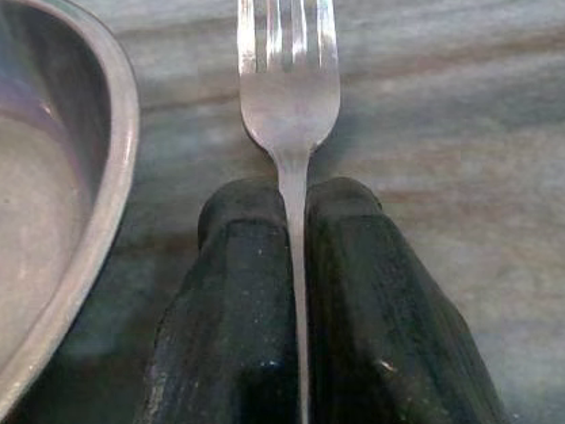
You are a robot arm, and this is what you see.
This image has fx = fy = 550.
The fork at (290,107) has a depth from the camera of 5.1 inches.
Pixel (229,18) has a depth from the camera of 6.2 inches.
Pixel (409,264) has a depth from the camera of 2.9 inches.
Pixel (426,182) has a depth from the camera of 4.4 inches.
